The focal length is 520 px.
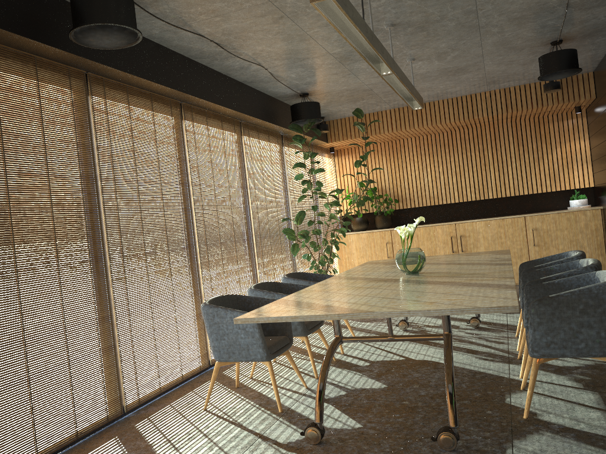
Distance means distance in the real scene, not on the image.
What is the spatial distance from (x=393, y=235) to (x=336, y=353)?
4698mm

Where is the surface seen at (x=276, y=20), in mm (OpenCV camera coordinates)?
(-253, -1979, 5037)

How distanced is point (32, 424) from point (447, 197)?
8.59m

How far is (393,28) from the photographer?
5.59m

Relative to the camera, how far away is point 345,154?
1128 cm

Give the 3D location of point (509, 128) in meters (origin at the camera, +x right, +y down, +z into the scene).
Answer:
(3.98, -1.90, 10.10)

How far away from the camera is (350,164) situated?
11.3 m

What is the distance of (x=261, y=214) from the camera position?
768 centimetres

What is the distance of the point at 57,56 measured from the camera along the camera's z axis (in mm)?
4179

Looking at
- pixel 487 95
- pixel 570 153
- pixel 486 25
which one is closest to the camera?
pixel 486 25

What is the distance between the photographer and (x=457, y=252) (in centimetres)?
995

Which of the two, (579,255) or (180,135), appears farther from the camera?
(180,135)

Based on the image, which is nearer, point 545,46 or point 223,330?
point 223,330

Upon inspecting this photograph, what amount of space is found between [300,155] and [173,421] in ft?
19.5

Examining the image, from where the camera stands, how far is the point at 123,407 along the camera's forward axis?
467 centimetres

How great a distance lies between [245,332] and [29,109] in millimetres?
2440

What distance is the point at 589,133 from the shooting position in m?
9.52

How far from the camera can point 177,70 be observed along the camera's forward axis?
5556 millimetres

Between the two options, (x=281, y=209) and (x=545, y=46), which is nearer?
(x=545, y=46)

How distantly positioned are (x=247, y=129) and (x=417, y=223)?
3395 millimetres

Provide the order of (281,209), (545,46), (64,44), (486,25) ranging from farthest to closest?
(281,209), (545,46), (486,25), (64,44)

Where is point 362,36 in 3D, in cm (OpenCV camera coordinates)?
(45, -144, 398)

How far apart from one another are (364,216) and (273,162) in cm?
366
